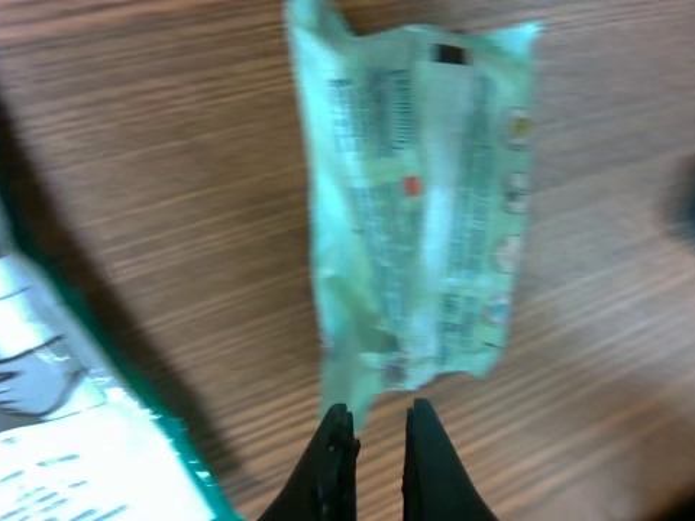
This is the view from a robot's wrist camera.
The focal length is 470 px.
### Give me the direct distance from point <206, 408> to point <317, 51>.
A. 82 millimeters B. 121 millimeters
B. 121 millimeters

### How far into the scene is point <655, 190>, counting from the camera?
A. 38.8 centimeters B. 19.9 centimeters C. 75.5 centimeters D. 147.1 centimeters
B. 19.9 centimeters

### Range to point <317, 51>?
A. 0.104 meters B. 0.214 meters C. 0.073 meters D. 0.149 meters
A. 0.104 meters

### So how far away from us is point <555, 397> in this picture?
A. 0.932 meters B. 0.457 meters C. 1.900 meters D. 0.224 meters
D. 0.224 meters

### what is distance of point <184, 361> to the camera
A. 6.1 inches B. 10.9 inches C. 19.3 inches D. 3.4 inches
A. 6.1 inches

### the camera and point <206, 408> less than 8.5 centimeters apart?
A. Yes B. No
B. No

